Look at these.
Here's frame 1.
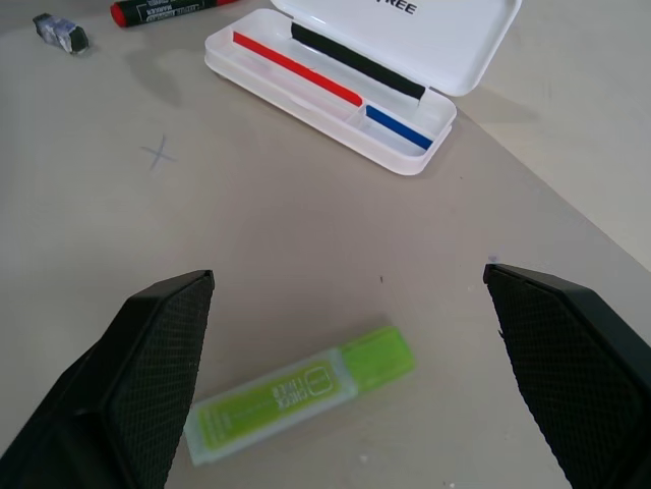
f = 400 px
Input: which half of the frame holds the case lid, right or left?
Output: right
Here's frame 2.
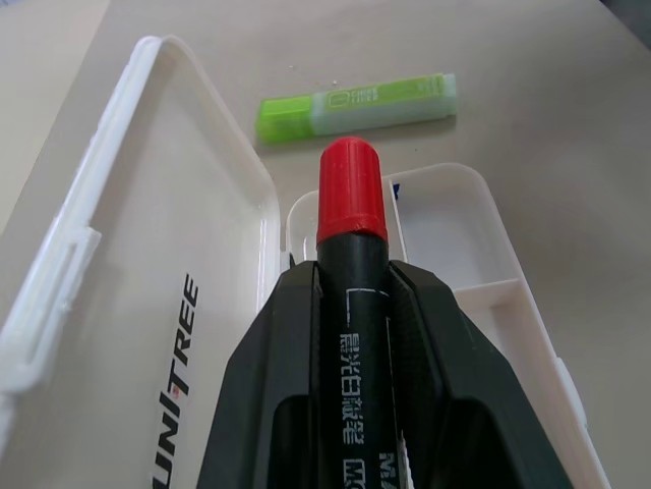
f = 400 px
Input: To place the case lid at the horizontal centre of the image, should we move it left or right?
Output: right
